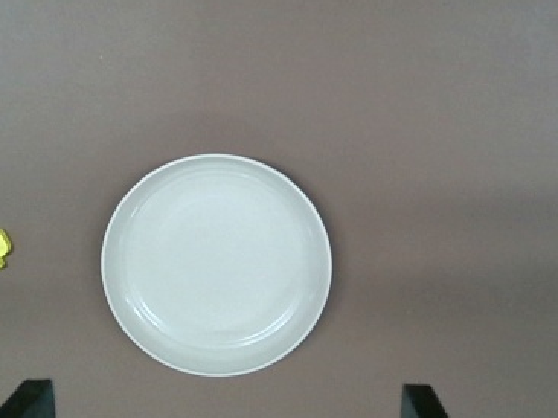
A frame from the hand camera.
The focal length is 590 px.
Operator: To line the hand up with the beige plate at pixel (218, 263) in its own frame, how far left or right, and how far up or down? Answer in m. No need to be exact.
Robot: Left by 0.03 m, down by 0.05 m.
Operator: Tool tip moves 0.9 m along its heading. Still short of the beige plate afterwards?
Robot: No.
